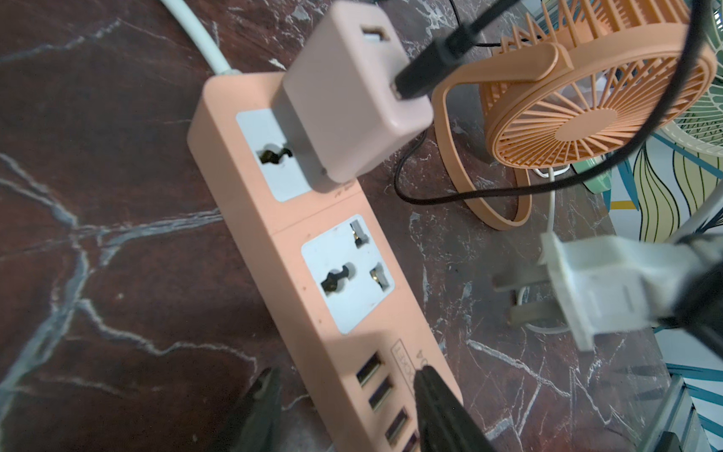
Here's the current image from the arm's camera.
The range from the camera to the spot at pixel (226, 273) is 11.0 cm.
Of the two, the spot at pixel (574, 20) and the spot at pixel (40, 391), the farther is the spot at pixel (574, 20).
Between the spot at pixel (532, 219) and the spot at pixel (558, 446), the lens is nearest to the spot at pixel (558, 446).
The photo places the spot at pixel (135, 356) at a depth of 8.7 cm.
